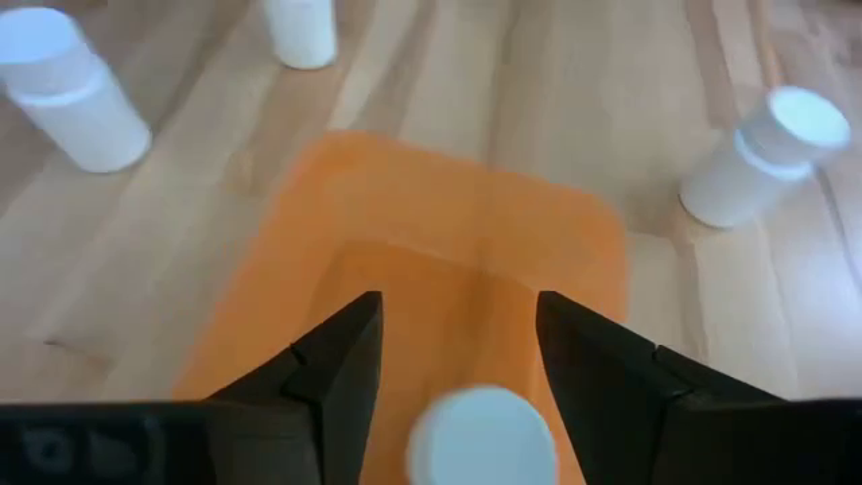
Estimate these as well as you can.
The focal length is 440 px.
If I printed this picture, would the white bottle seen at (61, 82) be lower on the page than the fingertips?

no

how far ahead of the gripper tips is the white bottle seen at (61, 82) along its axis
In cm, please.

around 10 cm

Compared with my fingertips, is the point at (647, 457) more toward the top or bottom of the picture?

bottom

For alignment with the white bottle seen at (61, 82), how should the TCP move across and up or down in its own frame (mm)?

left by 168 mm and up by 55 mm

